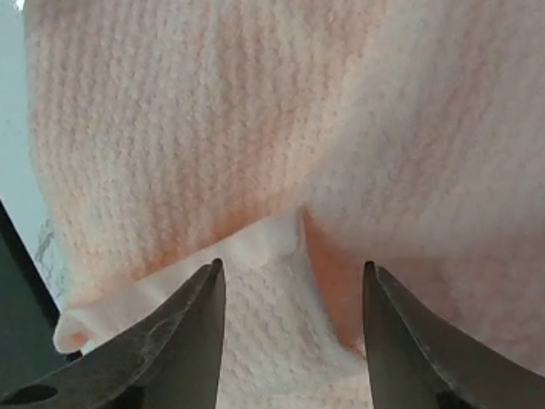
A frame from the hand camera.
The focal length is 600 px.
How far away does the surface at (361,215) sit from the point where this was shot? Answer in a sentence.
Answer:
The image puts the surface at (361,215) at a depth of 15.4 centimeters.
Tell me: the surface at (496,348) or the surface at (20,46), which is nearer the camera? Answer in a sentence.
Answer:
Checking the surface at (496,348) against the surface at (20,46), the one with less depth is the surface at (496,348).
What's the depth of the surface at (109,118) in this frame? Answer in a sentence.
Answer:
Seen from the camera, the surface at (109,118) lies at a depth of 18.0 centimeters.
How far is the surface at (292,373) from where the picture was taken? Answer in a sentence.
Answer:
The estimated depth of the surface at (292,373) from the camera is 16.8 centimeters.
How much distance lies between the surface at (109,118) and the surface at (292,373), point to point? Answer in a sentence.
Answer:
The surface at (109,118) and the surface at (292,373) sit about 9.2 centimeters from each other.
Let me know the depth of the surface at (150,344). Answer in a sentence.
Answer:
The range from the camera to the surface at (150,344) is 9.8 centimeters.
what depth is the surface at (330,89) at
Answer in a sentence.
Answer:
Looking through the camera, the surface at (330,89) is about 15.8 centimeters away.
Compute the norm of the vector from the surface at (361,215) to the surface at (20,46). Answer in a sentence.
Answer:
The distance of the surface at (361,215) from the surface at (20,46) is about 16.9 centimeters.
